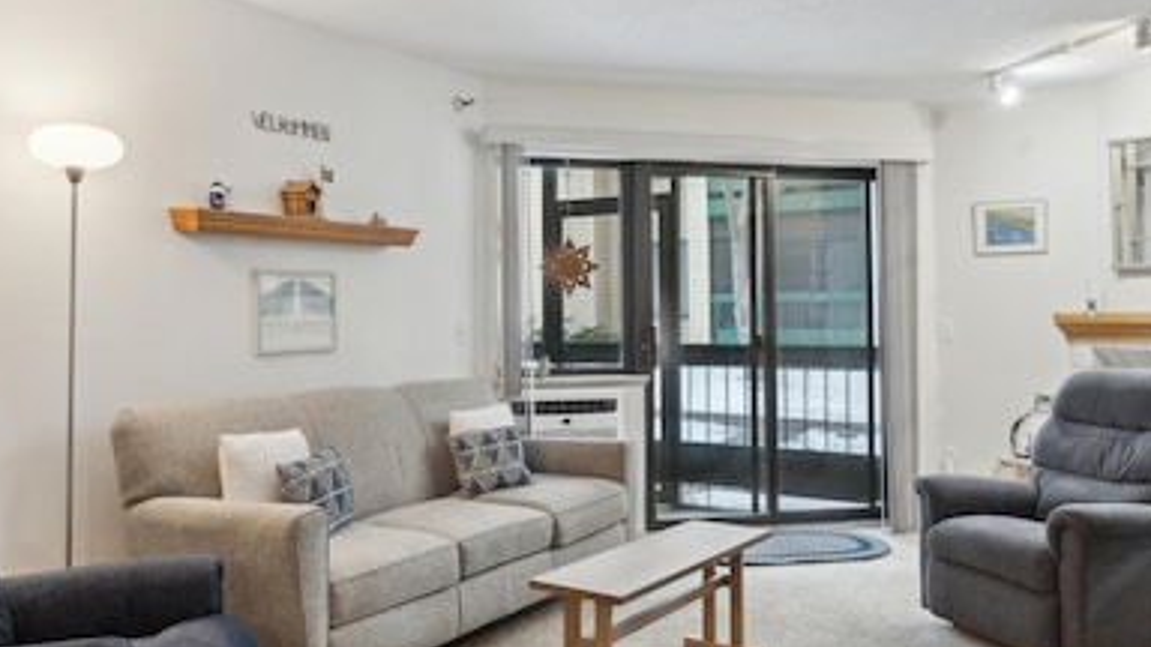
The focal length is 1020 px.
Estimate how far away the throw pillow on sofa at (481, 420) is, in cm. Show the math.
Edge pixels: (447, 423), (513, 413)
Physical size ~ 29.5 cm
Size in the image = sqrt((513 - 447)**2 + (423 - 413)**2) = 67 px
Depth = focal length * physical size / size in the image = 1020 * 29.5 / 67 = 449.1 cm
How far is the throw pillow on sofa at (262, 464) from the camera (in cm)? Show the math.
Edge pixels: (217, 454), (312, 454)
Physical size ~ 31.8 cm
Size in the image = 312 - 217 = 95 px
Depth = focal length * physical size / size in the image = 1020 * 31.8 / 95 = 341.4 cm
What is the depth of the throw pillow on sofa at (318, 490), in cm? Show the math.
Edge pixels: (331, 448), (331, 531)
Physical size ~ 29.1 cm
Size in the image = 531 - 448 = 83 px
Depth = focal length * physical size / size in the image = 1020 * 29.1 / 83 = 357.6 cm
